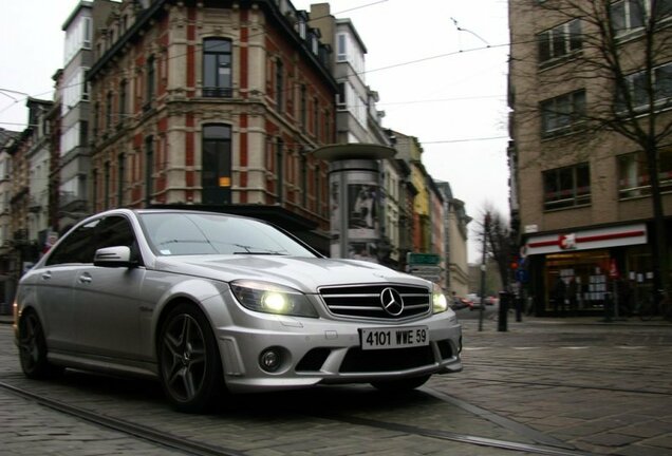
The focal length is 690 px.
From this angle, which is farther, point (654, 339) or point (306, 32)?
point (306, 32)

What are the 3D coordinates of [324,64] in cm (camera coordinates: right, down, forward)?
(-68, -1002, 4241)

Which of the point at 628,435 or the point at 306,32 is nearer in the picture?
the point at 628,435

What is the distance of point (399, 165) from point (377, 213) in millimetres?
44004

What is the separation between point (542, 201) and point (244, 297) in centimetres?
2792

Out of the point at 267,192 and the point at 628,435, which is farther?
the point at 267,192

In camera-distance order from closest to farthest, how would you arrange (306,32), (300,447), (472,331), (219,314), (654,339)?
(300,447) < (219,314) < (654,339) < (472,331) < (306,32)

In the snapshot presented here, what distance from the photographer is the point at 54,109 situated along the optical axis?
49000mm

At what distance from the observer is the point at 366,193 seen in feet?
70.8

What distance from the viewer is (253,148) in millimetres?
30703

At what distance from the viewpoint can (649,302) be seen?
76.5ft

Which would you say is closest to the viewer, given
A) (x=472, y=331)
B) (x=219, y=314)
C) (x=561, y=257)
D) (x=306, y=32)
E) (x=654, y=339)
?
(x=219, y=314)

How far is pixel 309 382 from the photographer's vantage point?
4.39 meters

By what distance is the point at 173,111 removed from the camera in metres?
30.5

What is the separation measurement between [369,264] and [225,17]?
27638mm

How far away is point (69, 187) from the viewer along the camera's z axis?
43.2 metres

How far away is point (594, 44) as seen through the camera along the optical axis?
21.9 meters

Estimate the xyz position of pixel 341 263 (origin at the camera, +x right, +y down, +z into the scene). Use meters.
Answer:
(0.05, 0.28, 5.42)

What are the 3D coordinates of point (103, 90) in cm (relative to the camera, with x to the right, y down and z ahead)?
(-1327, -785, 3934)

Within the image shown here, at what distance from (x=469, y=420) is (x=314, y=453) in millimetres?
1348

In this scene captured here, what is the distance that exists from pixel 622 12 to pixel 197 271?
26.2 m

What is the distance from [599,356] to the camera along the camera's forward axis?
30.7 ft

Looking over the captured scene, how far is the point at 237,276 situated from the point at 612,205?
26.0 metres
